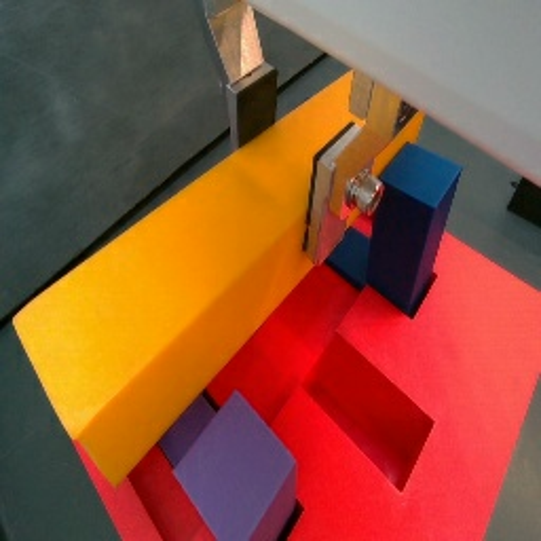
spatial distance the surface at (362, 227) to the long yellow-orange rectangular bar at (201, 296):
17.5 cm.
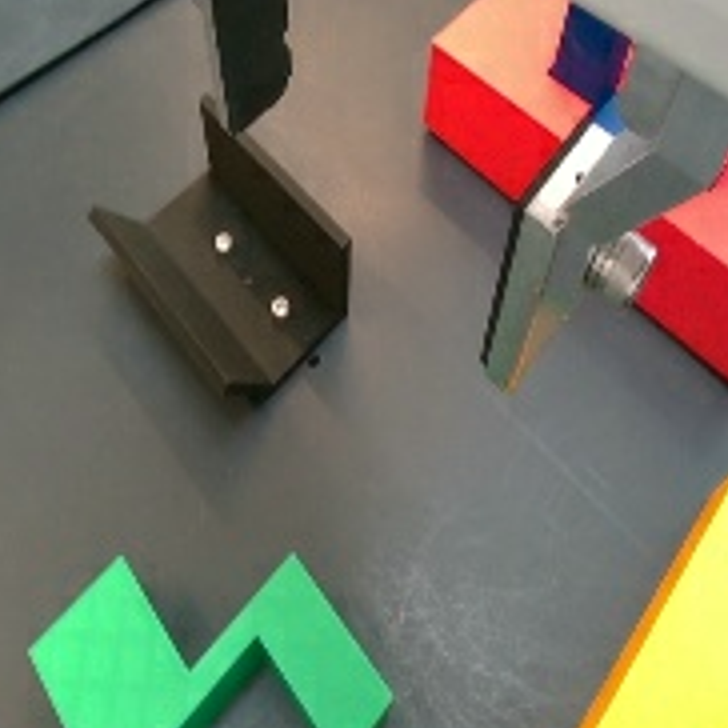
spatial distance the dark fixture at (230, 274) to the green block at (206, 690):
17.9 cm.
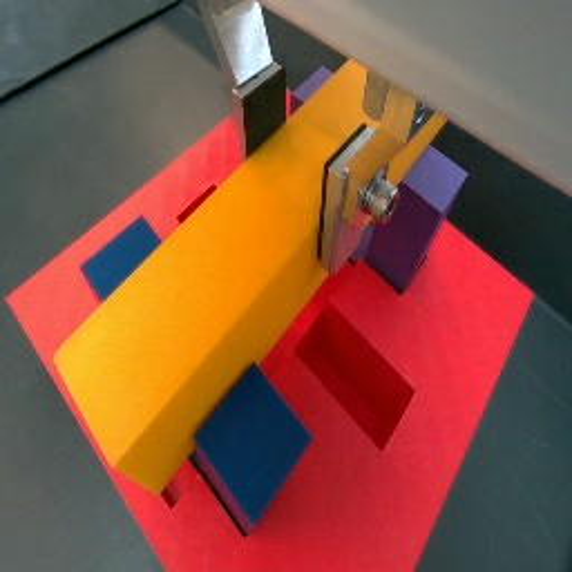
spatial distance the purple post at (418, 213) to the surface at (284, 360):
9.2 cm.
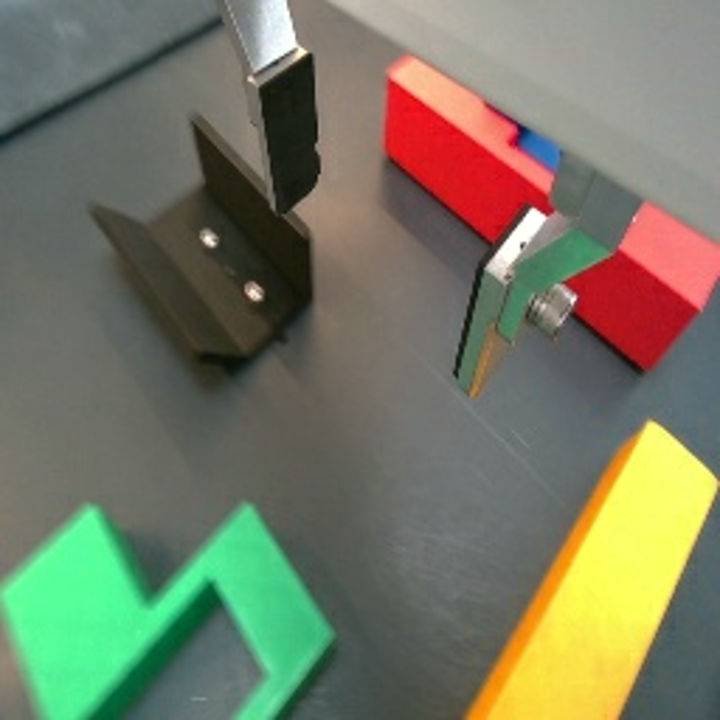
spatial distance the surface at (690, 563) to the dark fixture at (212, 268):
31.4 cm.
